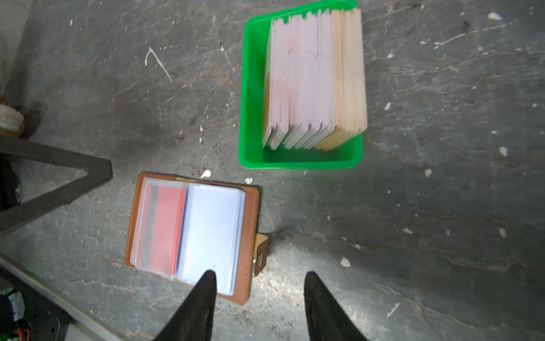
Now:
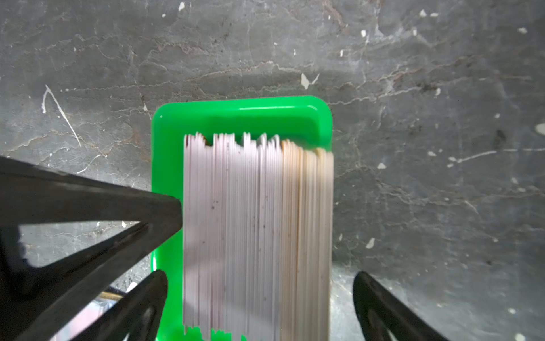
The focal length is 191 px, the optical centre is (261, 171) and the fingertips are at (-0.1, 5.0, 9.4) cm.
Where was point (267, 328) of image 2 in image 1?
[325, 111]
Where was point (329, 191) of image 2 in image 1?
[359, 29]
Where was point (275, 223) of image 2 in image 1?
[328, 51]
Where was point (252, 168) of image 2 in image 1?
[313, 26]
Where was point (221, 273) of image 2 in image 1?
[295, 87]
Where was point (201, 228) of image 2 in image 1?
[282, 65]
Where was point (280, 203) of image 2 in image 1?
[330, 40]
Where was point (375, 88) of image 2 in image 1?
[381, 11]
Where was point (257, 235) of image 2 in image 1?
[317, 60]
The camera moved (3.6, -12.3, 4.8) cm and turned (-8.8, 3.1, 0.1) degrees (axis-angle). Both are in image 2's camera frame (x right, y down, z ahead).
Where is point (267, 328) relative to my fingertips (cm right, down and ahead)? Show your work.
Same point in image 1: (325, 111)
Lens distortion: small
Without the rotation = (325, 111) rotated by (8.8, -3.1, -0.1) degrees = (317, 78)
Shift in y = 78 − 328 = -250 px
Pixels from centre = 78 − 171 = -93 px
Depth = (focal length × move down − pixels from centre × move ahead) ÷ shift = (191 × (-12.3) − (-93) × 4.8) ÷ (-250) = (-2349.3 − (-446.4)) ÷ (-250) = -1902.9 ÷ (-250) = 7.6 cm
Right of the camera ≈ 0.3 cm
Down from the camera ≈ 5.9 cm
From the fingertips = (right, down, depth) − fingertips = (0.3, 5.9, 7.6) − (-0.1, 5.0, 9.4) = (0.4, 0.9, -1.8) cm
Is that point where the fingertips would close? yes
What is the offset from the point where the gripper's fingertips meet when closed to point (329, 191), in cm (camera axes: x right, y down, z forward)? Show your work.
Same point in image 1: (359, 29)
Lens distortion: small, but non-square pixels can throw off triangulation
Depth ≈ 7.4 cm
Right of the camera = (x − centre x) × depth ÷ focal length = (329 − 261) × 7.4 ÷ 191 = 2.6 cm
Down from the camera = (y − centre y) × depth ÷ focal length = (191 − 171) × 7.4 ÷ 191 = 0.8 cm
From the fingertips = (right, down, depth) − fingertips = (2.6, 0.8, 7.4) − (-0.1, 5.0, 9.4) = (2.7, -4.2, -2.0) cm
Is that point where the fingertips would close? no
